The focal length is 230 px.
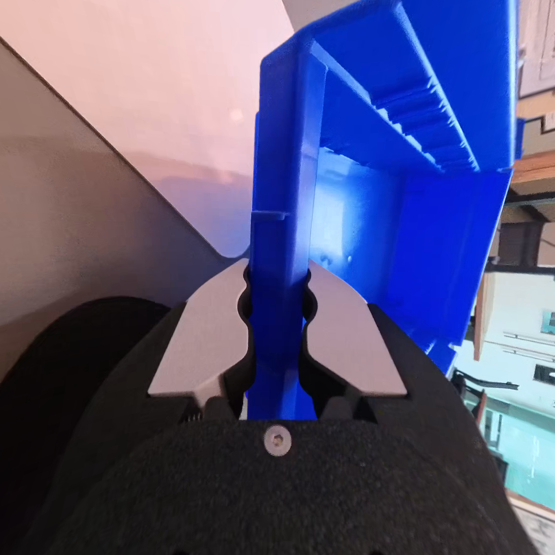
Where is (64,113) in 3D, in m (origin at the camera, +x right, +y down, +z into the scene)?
(-0.122, -0.094, 0.133)

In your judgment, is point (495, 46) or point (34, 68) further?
point (34, 68)

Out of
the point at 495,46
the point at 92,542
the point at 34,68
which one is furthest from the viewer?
the point at 34,68

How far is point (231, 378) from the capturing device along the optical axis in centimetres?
6.8

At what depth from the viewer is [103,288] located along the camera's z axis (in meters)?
0.15

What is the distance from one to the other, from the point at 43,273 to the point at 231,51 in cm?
22.2

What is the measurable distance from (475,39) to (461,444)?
5.44 inches

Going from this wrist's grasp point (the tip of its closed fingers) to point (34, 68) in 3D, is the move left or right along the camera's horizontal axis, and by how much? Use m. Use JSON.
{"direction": "left", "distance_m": 0.129}

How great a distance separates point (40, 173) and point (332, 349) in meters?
0.18

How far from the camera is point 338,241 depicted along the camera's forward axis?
0.714 ft

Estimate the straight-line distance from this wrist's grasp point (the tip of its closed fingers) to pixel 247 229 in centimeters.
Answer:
9.6

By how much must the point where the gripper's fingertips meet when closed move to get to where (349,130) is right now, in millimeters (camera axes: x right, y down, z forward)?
(45, -84, 2)

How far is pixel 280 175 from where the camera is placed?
3.89 inches

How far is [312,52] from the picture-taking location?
3.37 inches

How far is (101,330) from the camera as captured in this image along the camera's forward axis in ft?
0.47

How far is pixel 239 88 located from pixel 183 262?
6.39 inches

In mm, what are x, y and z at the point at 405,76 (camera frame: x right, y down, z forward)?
(57, -90, 104)

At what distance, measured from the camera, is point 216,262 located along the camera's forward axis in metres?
0.21

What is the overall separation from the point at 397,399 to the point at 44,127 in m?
0.21

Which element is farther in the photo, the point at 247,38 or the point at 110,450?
the point at 247,38

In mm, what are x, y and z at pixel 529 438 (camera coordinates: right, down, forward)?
(4653, 2970, 4291)

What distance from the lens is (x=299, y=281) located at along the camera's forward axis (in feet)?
0.36

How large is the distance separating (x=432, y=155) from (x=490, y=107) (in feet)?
0.24

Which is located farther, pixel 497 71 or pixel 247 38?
pixel 247 38

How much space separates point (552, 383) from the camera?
403.5 cm

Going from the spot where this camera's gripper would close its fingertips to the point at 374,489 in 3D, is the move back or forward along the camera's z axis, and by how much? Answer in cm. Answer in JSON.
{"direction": "back", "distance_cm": 10.2}

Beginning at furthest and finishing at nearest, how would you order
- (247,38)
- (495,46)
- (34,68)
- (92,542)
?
(247,38), (34,68), (495,46), (92,542)
